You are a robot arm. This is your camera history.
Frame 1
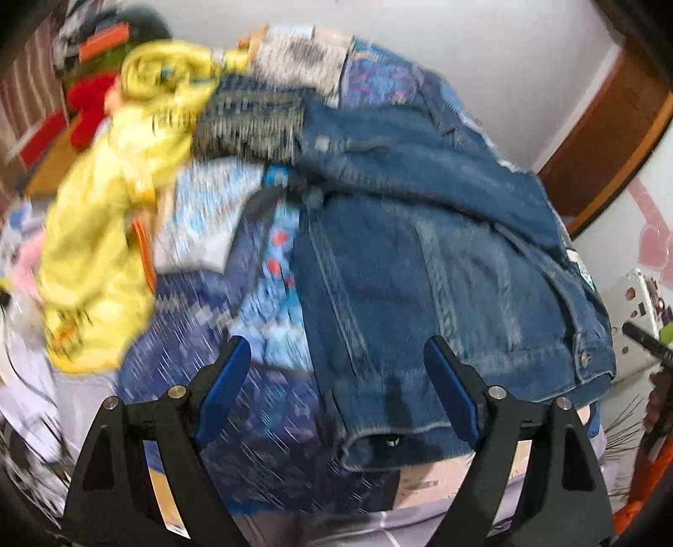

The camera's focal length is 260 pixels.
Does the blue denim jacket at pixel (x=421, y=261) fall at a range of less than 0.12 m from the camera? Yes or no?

no

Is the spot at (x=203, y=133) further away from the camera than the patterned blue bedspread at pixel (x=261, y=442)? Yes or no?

yes

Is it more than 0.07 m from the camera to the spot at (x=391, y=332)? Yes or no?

yes

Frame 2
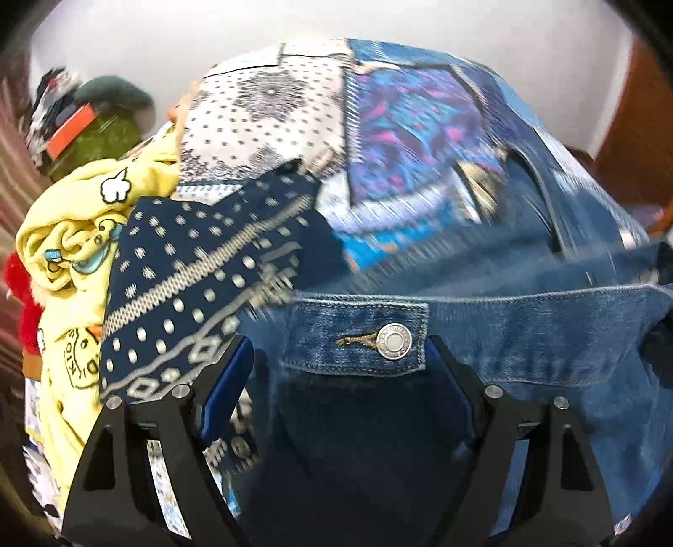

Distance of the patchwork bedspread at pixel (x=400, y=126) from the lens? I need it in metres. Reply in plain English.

About 0.285 m.

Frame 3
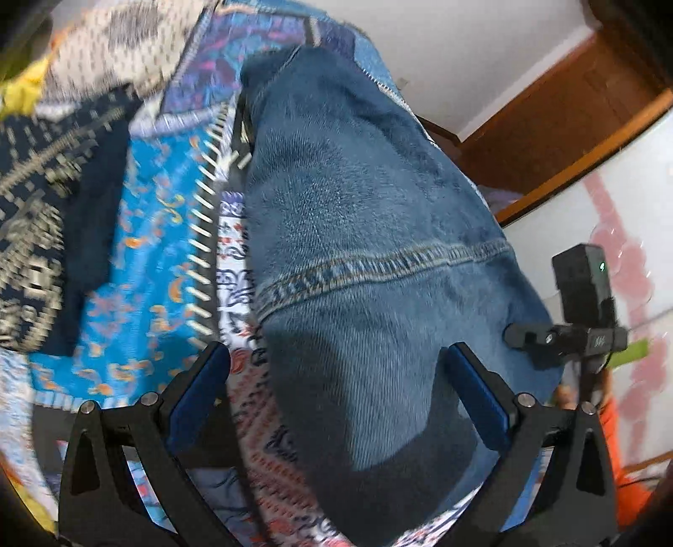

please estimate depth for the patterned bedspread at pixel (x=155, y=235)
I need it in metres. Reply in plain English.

Roughly 0.125 m from the viewpoint.

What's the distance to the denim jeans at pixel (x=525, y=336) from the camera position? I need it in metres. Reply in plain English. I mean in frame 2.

That's 0.119 m.

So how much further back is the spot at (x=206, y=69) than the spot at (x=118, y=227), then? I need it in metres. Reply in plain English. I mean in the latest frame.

The spot at (x=206, y=69) is farther by 0.107 m.

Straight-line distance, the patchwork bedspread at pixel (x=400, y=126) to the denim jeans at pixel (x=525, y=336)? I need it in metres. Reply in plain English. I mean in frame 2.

roughly 0.280 m

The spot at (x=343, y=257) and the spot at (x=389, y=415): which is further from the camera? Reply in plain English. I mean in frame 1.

The spot at (x=343, y=257), I'd say.

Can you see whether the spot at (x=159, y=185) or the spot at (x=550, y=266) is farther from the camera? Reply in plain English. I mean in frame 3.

The spot at (x=550, y=266) sits farther back.

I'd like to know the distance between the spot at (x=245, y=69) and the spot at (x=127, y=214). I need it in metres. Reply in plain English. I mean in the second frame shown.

Somewhere around 0.278 m.

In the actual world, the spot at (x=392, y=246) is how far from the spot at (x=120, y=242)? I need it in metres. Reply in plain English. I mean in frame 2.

My estimate is 0.258 m.

